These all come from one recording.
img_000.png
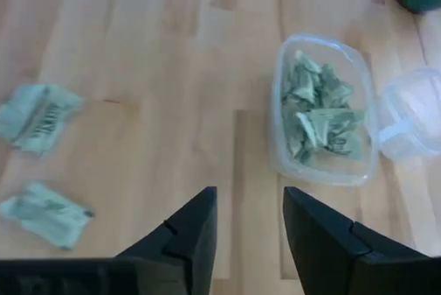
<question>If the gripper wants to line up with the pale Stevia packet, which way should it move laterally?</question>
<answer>Left.</answer>
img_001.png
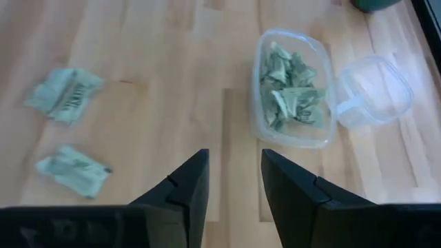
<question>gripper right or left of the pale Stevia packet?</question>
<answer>Right.</answer>
